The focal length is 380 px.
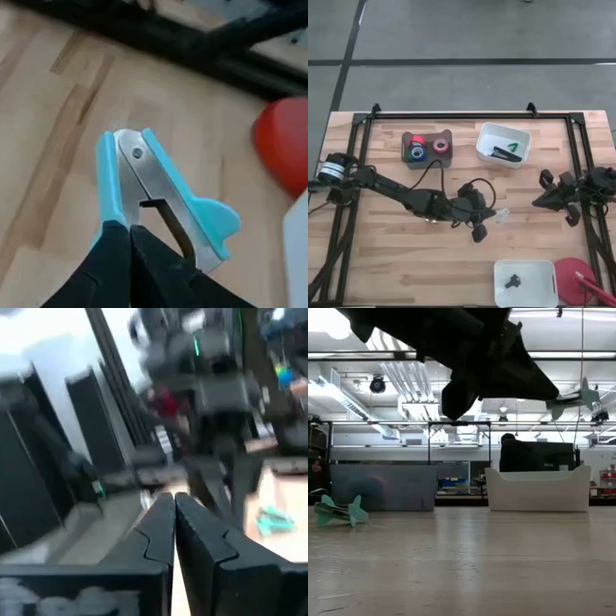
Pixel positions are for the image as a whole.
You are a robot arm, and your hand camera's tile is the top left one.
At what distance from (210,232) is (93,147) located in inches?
7.62

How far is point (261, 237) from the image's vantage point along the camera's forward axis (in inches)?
12.16

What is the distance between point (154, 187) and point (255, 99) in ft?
1.123

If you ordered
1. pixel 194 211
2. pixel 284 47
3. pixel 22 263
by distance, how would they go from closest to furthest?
pixel 194 211 → pixel 22 263 → pixel 284 47

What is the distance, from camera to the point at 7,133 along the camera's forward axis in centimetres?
28.5

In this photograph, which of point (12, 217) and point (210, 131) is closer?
point (12, 217)

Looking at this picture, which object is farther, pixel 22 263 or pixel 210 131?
pixel 210 131

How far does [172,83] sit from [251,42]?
90 mm

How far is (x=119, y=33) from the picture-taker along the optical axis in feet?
1.372

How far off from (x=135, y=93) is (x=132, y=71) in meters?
0.035

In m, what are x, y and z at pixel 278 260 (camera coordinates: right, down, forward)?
(0.092, 0.080, 0.296)

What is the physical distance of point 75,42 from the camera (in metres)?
0.404

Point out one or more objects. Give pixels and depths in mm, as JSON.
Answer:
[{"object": "teal staple remover", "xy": [149, 201], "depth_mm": 130}]

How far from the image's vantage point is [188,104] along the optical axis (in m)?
0.398

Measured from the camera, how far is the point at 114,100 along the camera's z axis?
0.360 m

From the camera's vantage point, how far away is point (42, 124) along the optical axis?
0.999 feet

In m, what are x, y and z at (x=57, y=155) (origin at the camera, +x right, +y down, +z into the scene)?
(-0.075, 0.001, 0.288)

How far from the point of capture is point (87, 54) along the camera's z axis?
39.3 centimetres
